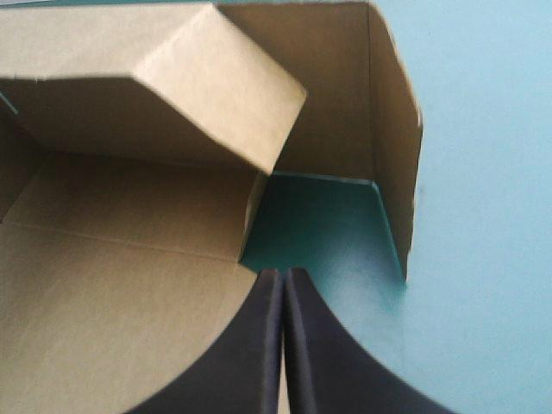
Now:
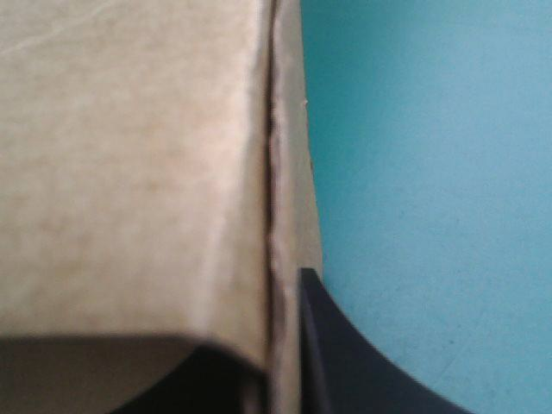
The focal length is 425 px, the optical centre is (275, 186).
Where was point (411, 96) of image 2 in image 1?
hidden
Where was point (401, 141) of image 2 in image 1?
hidden
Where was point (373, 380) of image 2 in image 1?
on the gripper
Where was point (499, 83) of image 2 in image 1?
hidden
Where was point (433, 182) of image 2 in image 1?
hidden
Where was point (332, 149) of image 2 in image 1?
hidden
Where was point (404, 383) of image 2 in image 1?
on the gripper
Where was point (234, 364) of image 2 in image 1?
on the gripper
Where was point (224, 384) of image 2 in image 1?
on the gripper
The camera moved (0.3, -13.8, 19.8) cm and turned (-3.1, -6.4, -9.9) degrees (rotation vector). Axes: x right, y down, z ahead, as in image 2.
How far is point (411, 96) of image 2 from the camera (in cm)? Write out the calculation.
Same point in image 1: hidden, so can't triangulate
Depth by eye: about 32.2 cm
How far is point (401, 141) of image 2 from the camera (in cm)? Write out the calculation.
Same point in image 1: hidden, so can't triangulate
Depth by eye: about 30.2 cm
